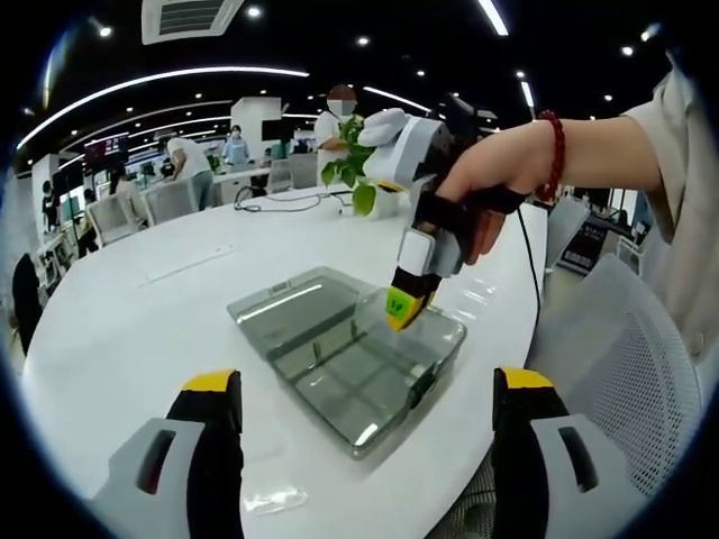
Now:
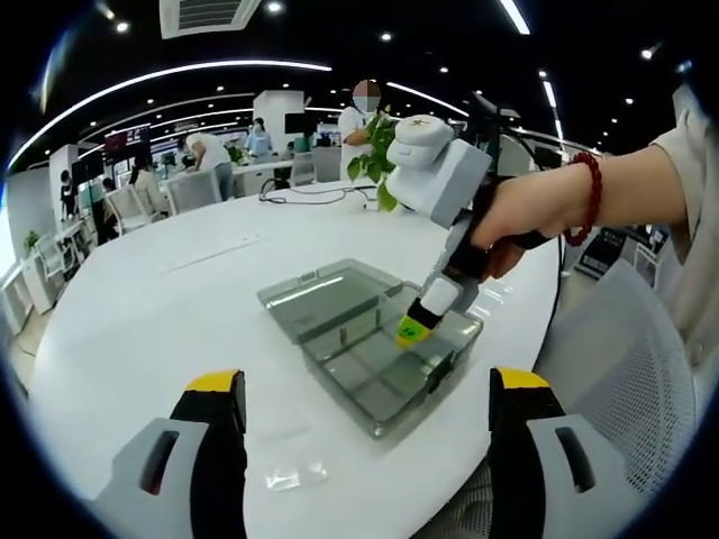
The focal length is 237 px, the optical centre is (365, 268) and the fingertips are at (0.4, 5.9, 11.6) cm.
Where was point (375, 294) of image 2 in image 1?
[351, 303]
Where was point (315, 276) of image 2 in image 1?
[287, 287]
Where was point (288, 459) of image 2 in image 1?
[267, 483]
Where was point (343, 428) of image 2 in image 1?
[319, 449]
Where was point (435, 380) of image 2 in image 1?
[417, 394]
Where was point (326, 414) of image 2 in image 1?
[301, 435]
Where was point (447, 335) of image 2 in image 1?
[429, 341]
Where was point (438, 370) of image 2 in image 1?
[420, 382]
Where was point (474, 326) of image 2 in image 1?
[457, 331]
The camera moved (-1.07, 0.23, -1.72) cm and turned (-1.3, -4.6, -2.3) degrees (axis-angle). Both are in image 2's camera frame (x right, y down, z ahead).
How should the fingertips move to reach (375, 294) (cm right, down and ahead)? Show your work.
Match in image 1: (351, 303)
Lens distortion: small
Without the rotation = (351, 303) rotated by (1.3, 4.6, 2.3) degrees = (369, 297)
Parallax in x = 369 − 375 = -6 px, too small to triangulate
Depth by eye ≈ 30.0 cm
Right of the camera = (x − centre x) × depth / focal length = (375 − 365) × 30.0 / 237 = 1.3 cm
Down from the camera = (y − centre y) × depth / focal length = (294 − 268) × 30.0 / 237 = 3.3 cm
Offset = (right, down, depth) − fingertips = (1.3, 3.3, 30.0) − (0.4, 5.9, 11.6) = (0.9, -2.6, 18.4) cm
Would closing now pinch that exact spot? no
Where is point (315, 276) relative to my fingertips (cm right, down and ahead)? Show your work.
Match in image 1: (287, 287)
Lens distortion: small
Without the rotation = (287, 287) rotated by (1.3, 4.6, 2.3) degrees = (307, 279)
Parallax in x = 307 − 315 = -8 px, too small to triangulate
Depth by eye ≈ 33.7 cm
Right of the camera ≈ -7.3 cm
Down from the camera ≈ 1.2 cm
Offset = (right, down, depth) − fingertips = (-7.3, 1.2, 33.7) − (0.4, 5.9, 11.6) = (-7.7, -4.7, 22.1) cm
Would closing now pinch that exact spot? no
